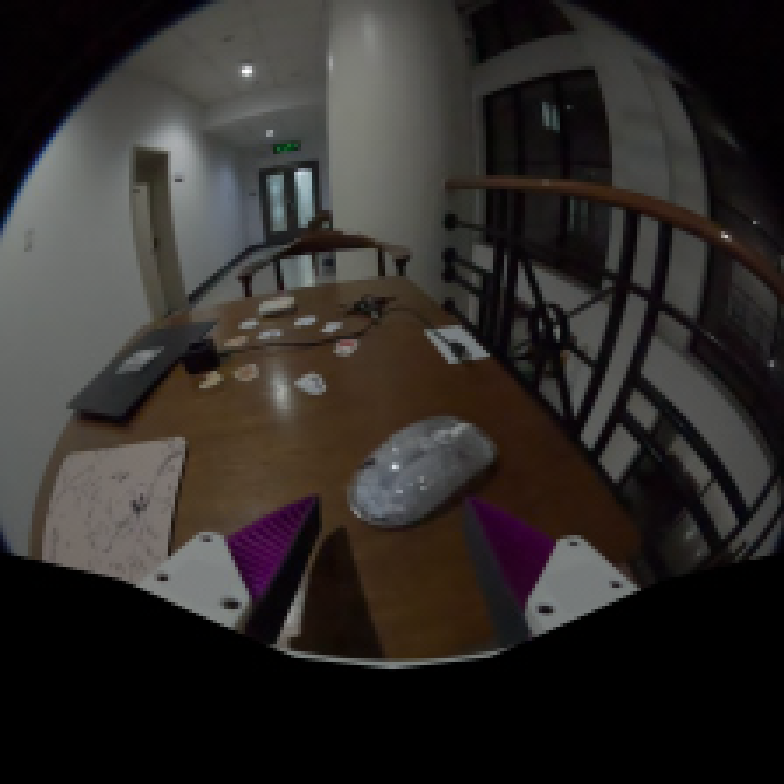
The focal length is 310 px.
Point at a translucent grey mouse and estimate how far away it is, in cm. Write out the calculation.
Position in the image: (425, 460)
Edges: (393, 439), (443, 502)
Size in the image = √((443 - 393)² + (502 - 439)²) = 80 px
Actual size ≈ 6.2 cm
Depth = focal length · actual size / size in the image = 310 · 6.2 / 80 = 24.0 cm
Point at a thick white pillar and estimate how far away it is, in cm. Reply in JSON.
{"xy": [379, 166], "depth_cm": 121.6}
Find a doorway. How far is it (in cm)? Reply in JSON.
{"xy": [288, 194], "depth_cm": 543.6}
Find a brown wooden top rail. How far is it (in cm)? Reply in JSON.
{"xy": [477, 183], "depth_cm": 99.6}
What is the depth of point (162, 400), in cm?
32.8
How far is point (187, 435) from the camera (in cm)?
27.6
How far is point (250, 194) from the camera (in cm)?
516.9
